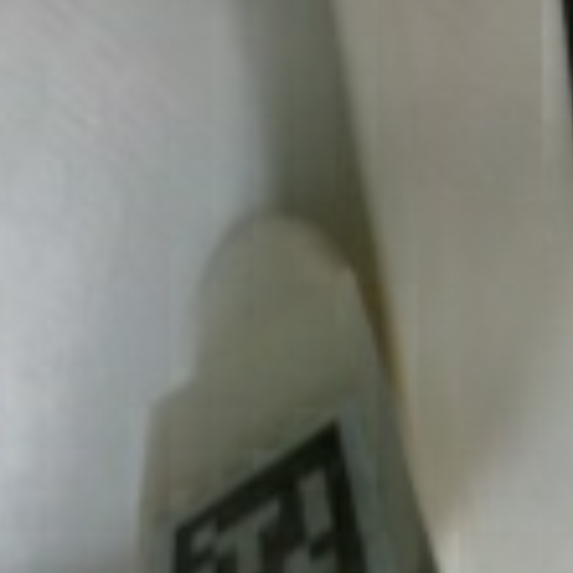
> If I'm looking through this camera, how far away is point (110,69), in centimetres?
13.2
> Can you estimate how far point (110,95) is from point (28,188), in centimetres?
1.7
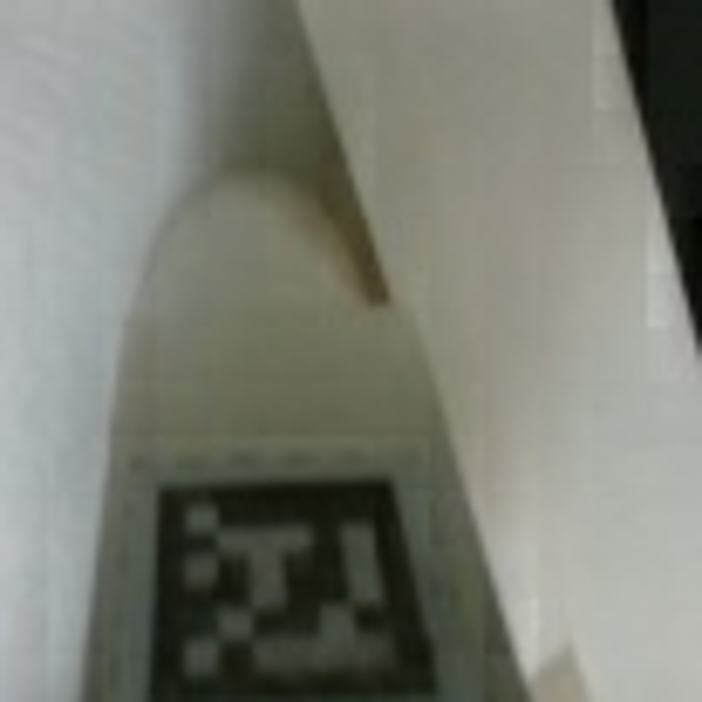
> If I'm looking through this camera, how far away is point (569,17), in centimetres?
10.8
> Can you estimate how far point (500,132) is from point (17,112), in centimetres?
5.9
